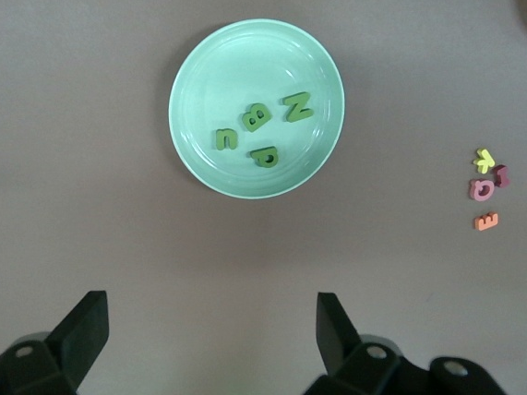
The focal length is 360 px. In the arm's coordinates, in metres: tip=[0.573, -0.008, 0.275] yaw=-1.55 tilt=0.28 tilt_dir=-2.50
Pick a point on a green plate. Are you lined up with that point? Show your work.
Green plate: pixel (204, 63)
Spot straight below the gripper: (188, 164)
Offset right in the image: about 0.023 m
Offset up in the image: about 0.109 m
Image right, in the arm's axes = (cos(yaw), sin(yaw)) = (cos(-1.55), sin(-1.55)) = (0.021, -1.000)
Image up, in the arm's axes = (-sin(yaw), cos(yaw)) = (1.000, 0.021)
Move = offset right * image right + offset up * image up = 0.023 * (0.021, -1.000) + 0.109 * (1.000, 0.021) = (0.109, -0.021) m
New position = tip + move = (0.573, -0.008) + (0.109, -0.021) = (0.682, -0.029) m
Distance to move = sqrt(0.109^2 + (-0.021)^2) = 0.111 m
Lined up (within 0.02 m)? 0.111 >= 0.02, so no
